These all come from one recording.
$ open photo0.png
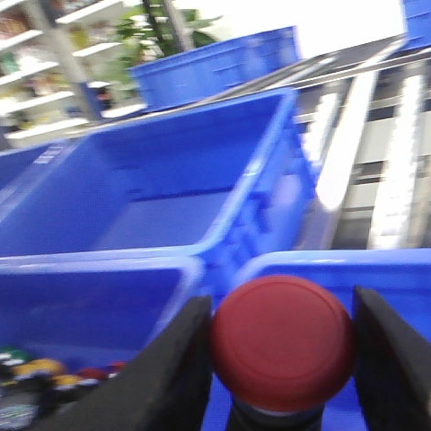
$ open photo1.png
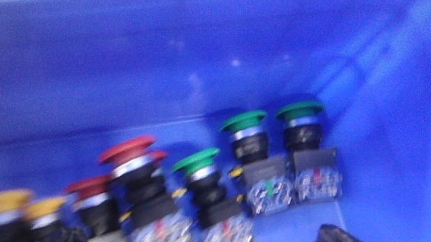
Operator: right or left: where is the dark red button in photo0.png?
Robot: right
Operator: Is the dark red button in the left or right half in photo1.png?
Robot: left
